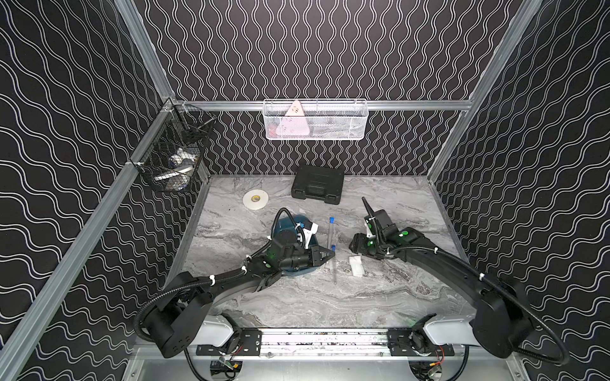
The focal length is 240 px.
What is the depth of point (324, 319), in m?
0.81
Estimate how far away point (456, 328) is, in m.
0.54
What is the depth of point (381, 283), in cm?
88.9
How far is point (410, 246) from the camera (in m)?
0.57
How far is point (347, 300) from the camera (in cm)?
84.8
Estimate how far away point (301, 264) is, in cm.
71.4
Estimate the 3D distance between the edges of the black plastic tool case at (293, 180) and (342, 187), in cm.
23.7
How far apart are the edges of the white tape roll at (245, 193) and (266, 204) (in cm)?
11.8
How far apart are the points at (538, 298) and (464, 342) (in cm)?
33.0
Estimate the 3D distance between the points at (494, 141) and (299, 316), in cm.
92.6
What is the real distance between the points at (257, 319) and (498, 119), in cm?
109.4
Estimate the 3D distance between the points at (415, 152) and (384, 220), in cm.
66.2
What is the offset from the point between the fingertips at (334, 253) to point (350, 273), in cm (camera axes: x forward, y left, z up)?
11.9, -7.8, -10.1
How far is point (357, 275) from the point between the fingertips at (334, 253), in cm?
19.1
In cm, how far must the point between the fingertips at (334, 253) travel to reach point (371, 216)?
19.8
